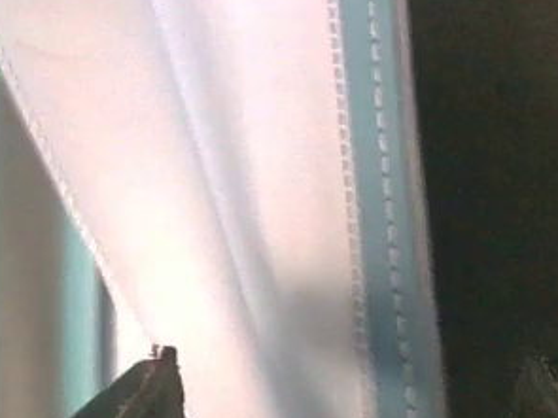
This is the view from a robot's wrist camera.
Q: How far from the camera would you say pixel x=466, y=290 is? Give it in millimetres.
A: 127 mm.
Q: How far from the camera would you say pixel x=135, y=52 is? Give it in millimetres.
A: 122 mm.
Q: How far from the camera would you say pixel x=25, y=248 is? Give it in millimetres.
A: 136 mm.
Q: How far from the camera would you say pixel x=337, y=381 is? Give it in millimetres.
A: 107 mm.
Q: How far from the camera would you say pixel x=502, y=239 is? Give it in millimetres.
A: 125 mm.
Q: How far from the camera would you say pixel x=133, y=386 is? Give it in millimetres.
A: 87 mm.
